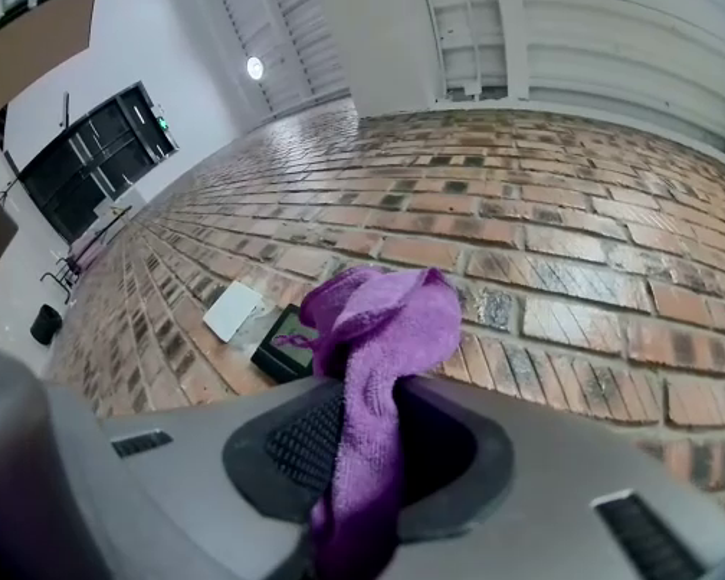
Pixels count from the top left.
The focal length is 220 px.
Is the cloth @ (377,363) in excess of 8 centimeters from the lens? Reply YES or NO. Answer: YES
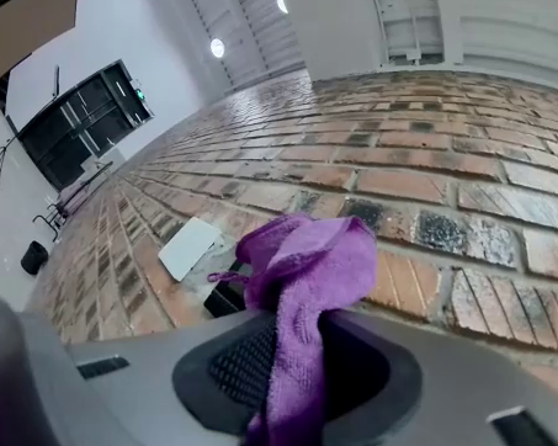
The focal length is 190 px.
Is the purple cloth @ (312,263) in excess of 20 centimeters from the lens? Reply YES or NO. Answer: NO
